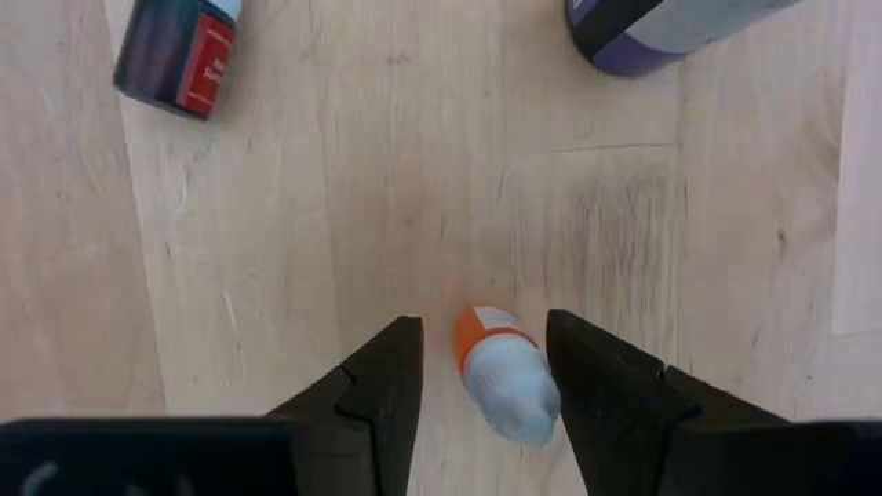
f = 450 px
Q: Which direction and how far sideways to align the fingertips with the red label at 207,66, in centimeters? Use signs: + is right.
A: -6.0
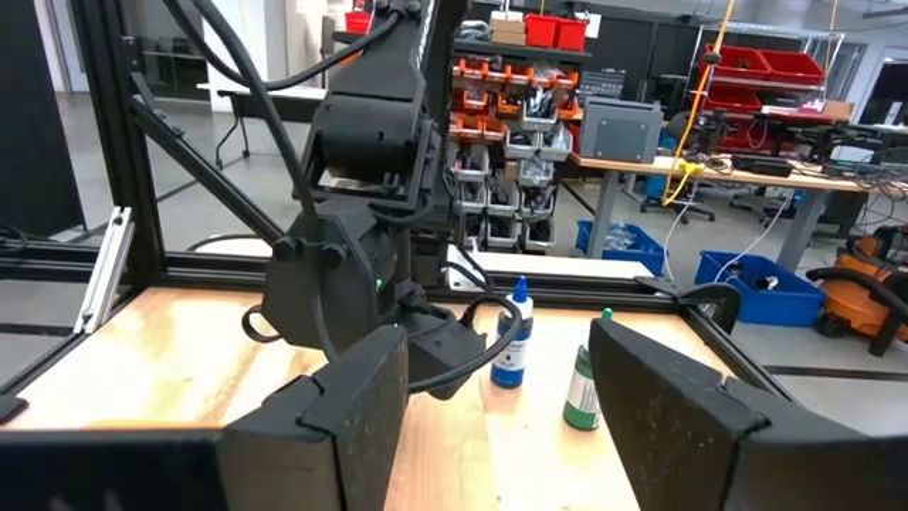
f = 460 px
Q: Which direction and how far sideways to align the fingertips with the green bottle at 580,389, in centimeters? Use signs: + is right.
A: 9.8
